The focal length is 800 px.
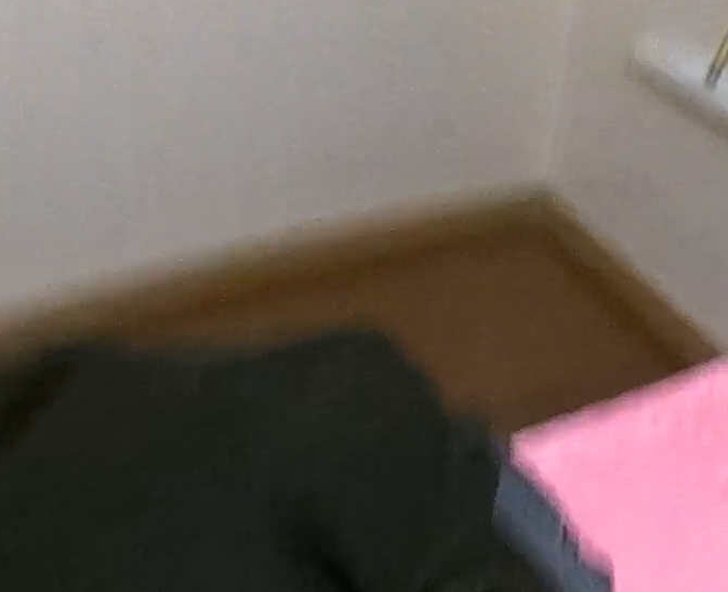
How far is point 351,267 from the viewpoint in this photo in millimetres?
1698

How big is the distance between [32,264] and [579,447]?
1214 mm

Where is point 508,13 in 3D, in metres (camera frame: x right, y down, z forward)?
(0.281, -0.567, 1.531)

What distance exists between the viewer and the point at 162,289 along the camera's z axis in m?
1.57

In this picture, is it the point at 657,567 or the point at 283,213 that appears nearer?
the point at 657,567

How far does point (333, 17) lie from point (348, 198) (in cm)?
39.0

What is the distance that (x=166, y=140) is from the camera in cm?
140.7

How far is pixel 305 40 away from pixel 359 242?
465 mm

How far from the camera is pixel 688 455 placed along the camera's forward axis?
468 mm

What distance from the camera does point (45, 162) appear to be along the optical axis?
1330 mm

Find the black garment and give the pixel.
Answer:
[132, 523]

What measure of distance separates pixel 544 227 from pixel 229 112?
0.77 metres

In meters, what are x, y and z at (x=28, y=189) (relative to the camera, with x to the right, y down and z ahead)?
(-0.585, -0.202, 1.342)

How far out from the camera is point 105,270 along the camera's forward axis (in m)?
1.50

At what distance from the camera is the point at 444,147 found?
1663mm

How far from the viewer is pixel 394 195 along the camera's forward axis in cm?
168.2

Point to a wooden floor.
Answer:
(500,296)
